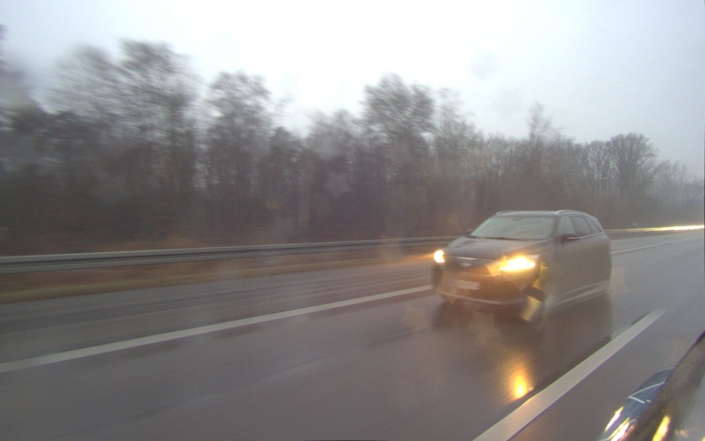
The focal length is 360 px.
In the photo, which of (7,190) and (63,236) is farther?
(63,236)

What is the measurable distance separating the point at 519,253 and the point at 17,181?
1260cm

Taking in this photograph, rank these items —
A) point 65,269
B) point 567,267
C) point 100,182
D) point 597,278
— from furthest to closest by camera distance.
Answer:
point 100,182
point 65,269
point 597,278
point 567,267

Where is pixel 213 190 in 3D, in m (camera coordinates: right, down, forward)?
(-20.53, -3.83, 55.57)

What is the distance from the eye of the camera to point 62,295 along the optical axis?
7.05 meters

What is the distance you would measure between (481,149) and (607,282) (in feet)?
242

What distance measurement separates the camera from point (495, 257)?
5.64m

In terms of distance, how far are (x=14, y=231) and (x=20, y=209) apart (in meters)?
0.65

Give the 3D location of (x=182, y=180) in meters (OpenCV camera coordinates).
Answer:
(-19.38, -3.98, 42.74)

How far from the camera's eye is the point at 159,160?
4524 centimetres

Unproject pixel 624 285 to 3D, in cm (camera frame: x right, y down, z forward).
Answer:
(617, 148, 812)

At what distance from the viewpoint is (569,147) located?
147 ft

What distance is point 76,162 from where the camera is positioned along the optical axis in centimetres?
3234

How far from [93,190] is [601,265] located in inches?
1528

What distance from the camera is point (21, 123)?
10060 millimetres

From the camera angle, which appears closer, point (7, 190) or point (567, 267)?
point (567, 267)

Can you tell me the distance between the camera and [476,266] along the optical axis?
5969 mm

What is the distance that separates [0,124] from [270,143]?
126 feet

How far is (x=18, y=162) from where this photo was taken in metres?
9.89

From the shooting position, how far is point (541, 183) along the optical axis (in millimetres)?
44457

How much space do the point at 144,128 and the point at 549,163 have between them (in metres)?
47.2

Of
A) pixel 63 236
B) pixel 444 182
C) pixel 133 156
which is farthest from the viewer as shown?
pixel 444 182

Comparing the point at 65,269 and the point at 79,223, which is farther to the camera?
the point at 79,223
